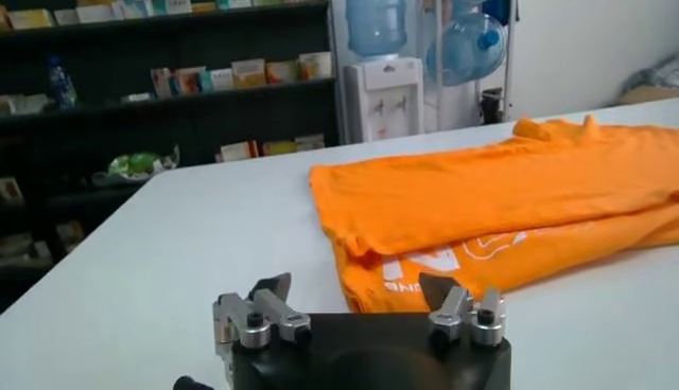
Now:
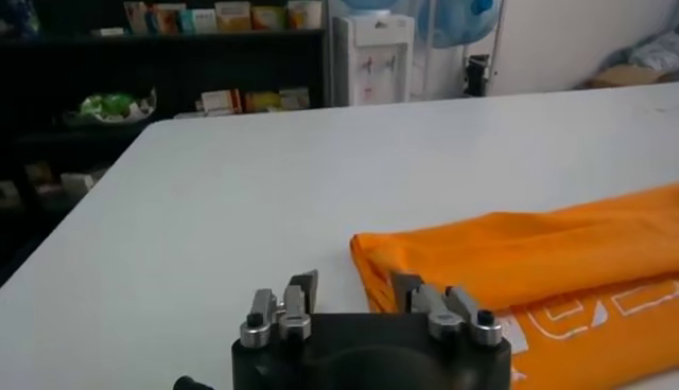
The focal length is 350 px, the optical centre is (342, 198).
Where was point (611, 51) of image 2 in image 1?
[630, 74]
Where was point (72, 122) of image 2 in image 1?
[100, 182]
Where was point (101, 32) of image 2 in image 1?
[129, 98]
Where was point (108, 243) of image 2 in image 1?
[86, 295]
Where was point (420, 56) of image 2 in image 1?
[432, 95]
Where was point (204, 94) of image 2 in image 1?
[223, 148]
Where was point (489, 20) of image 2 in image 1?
[497, 54]
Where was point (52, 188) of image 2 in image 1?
hidden
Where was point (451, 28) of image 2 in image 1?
[460, 65]
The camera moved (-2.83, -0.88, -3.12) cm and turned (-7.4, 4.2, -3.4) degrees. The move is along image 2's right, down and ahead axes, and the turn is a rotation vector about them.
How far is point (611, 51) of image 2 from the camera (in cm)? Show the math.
In image 1: (630, 74)
Lens distortion: small
With the camera's turn undone = (630, 74) rotated by (7.4, -4.2, 3.4) degrees = (610, 46)
Disparity in y = 46 - 51 = -5 px, too small to triangulate
Depth ≈ 212.4 cm
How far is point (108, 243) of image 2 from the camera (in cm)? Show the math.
In image 1: (86, 295)
Lens distortion: small
With the camera's turn undone = (86, 295) rotated by (7.4, -4.2, 3.4) degrees = (47, 236)
Disparity in x = 47 - 108 = -61 px
Pixels from centre = 47 - 342 = -295 px
Depth = (focal length · move right - pixels from centre · move ahead) / disparity = (350 · (-2.83) - (-295) · (-3.12)) / (-61) = (-990.5 - 920.4) / (-61) = -1910.9 / (-61) = 31.3 cm
